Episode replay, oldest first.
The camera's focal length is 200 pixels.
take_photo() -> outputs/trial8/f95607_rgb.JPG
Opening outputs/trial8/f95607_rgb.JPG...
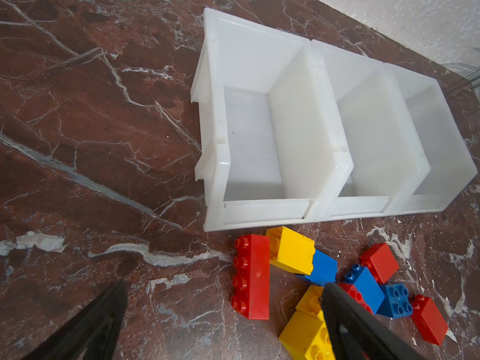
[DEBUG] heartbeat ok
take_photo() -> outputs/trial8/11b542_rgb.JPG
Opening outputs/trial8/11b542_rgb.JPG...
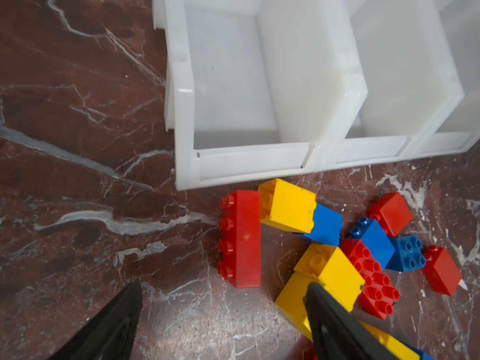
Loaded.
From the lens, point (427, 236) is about 275 mm away.
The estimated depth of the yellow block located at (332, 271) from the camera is 171 mm.
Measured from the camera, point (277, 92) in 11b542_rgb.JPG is 202 mm away.
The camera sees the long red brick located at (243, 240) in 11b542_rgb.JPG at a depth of 146 mm.
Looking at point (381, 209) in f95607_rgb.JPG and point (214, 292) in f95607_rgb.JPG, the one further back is point (381, 209) in f95607_rgb.JPG.
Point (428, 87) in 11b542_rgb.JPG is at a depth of 201 mm.
